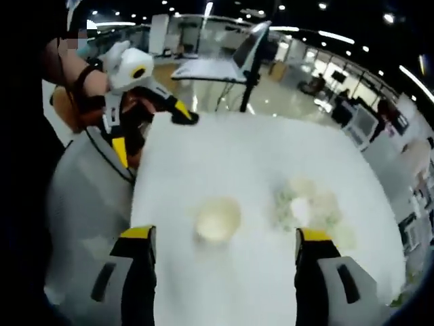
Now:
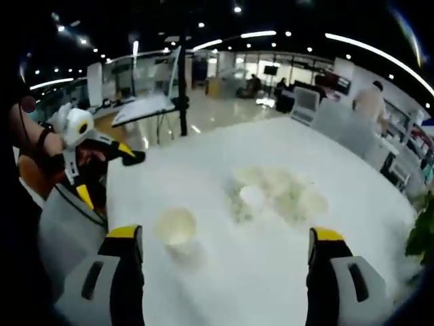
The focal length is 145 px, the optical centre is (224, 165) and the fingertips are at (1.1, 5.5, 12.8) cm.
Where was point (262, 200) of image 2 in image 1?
[308, 216]
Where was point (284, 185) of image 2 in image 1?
[328, 208]
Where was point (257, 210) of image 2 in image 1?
[300, 226]
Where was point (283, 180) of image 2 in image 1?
[329, 203]
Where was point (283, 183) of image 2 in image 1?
[328, 206]
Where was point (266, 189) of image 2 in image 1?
[311, 205]
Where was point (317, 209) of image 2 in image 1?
[345, 243]
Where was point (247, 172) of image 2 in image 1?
[302, 182]
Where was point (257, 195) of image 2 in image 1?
[306, 211]
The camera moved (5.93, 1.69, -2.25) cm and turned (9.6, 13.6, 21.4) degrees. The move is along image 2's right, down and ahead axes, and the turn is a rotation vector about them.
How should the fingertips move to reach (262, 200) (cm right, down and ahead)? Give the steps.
Same point in image 1: (308, 216)
Lens distortion: too large to triangulate
Depth by eye ≈ 26.5 cm
Right of the camera ≈ 7.3 cm
Down from the camera ≈ 6.6 cm
Offset = (right, down, depth) - fingertips = (7.3, 6.6, 26.5) - (1.1, 5.5, 12.8) = (6.2, 1.1, 13.7) cm
Between the fingers? no
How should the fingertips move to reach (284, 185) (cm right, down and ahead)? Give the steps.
Same point in image 1: (328, 208)
Lens distortion: too large to triangulate
Depth by eye ≈ 31.0 cm
Right of the camera ≈ 13.8 cm
Down from the camera ≈ 4.7 cm
Offset = (right, down, depth) - fingertips = (13.8, 4.7, 31.0) - (1.1, 5.5, 12.8) = (12.7, -0.8, 18.2) cm
Between the fingers? no
